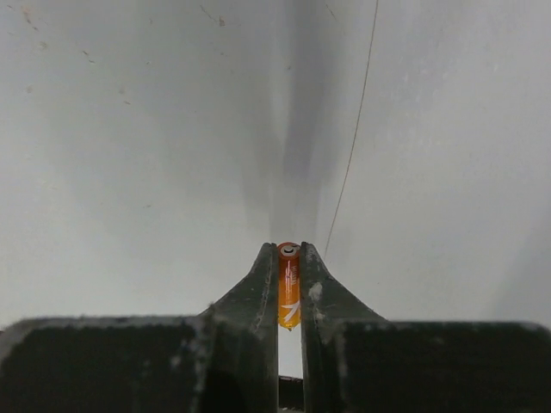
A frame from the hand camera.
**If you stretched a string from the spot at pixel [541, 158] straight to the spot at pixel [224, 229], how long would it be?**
13.9 centimeters

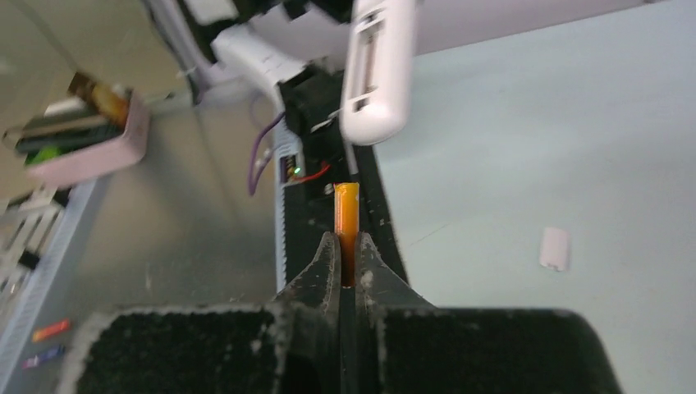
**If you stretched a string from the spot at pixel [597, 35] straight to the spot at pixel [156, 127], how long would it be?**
87.5 centimeters

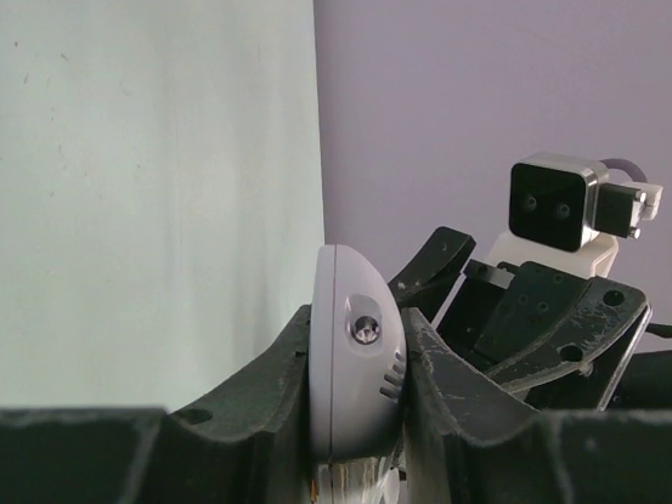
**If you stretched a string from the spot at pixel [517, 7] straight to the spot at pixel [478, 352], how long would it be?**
77.6 centimeters

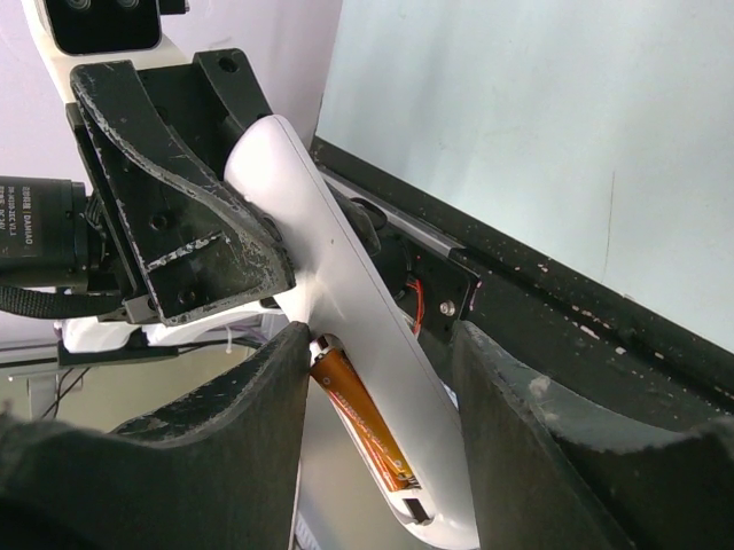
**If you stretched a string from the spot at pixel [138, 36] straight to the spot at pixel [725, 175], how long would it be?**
31.1 centimeters

